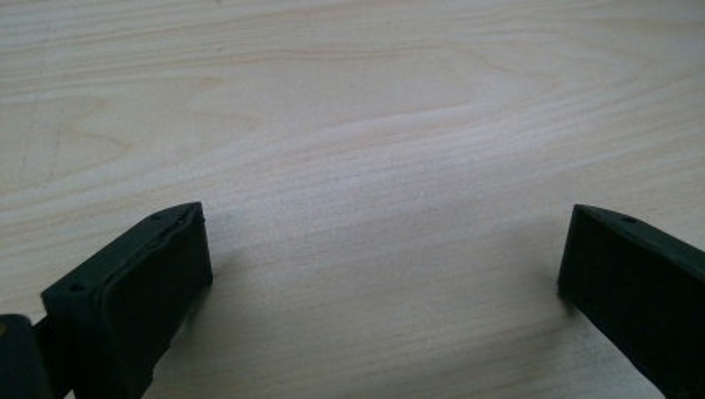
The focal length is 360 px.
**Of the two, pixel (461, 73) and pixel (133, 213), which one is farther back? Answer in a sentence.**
I think pixel (461, 73).

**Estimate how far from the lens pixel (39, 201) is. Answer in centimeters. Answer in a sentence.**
Its depth is about 10.8cm.

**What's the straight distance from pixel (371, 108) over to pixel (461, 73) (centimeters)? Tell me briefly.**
Looks like 3.6cm.

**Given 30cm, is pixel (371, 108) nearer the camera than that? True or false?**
true

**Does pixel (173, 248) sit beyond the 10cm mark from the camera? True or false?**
false

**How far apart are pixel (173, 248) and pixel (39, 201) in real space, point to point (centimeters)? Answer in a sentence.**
They're about 6.9cm apart.

